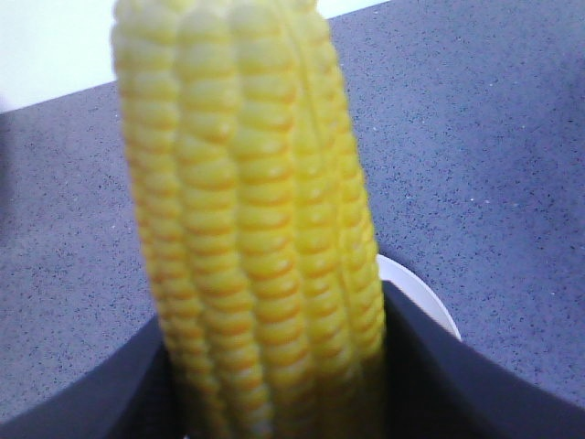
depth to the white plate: 37.6 cm
